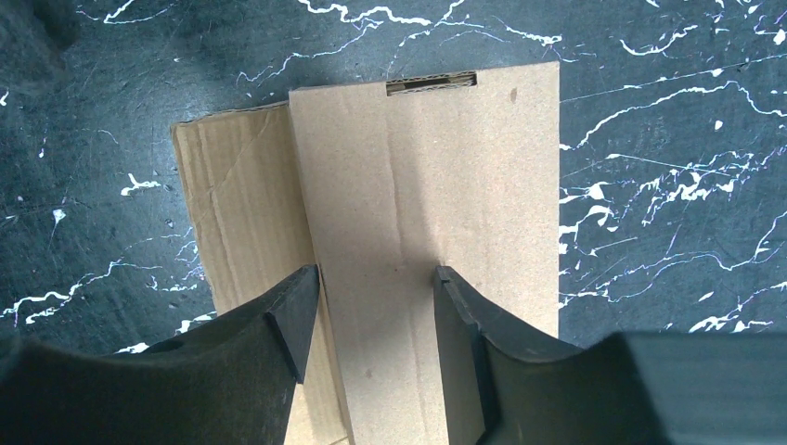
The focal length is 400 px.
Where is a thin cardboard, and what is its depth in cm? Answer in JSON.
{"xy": [430, 169], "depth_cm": 13.6}
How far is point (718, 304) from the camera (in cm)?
24.4
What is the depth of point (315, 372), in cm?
16.3
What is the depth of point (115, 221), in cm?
17.2
